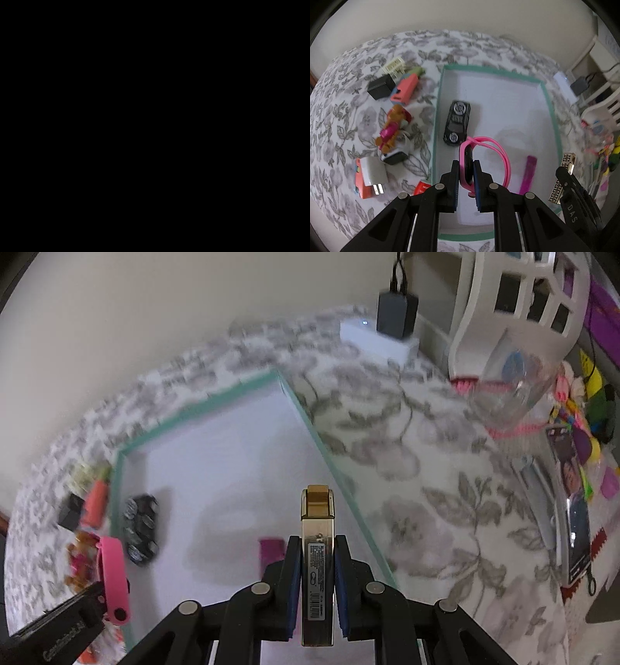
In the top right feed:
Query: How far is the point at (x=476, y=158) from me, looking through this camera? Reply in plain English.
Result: Relative to the camera, the point at (x=476, y=158) sits at a depth of 183 millimetres.
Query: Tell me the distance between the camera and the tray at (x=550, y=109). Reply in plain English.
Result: The tray at (x=550, y=109) lies at roughly 206 millimetres from the camera.
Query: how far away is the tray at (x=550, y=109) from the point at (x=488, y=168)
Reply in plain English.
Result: The straight-line distance between the point at (x=488, y=168) and the tray at (x=550, y=109) is 187 millimetres.
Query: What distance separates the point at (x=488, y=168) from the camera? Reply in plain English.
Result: The camera's distance to the point at (x=488, y=168) comes out to 179 millimetres.
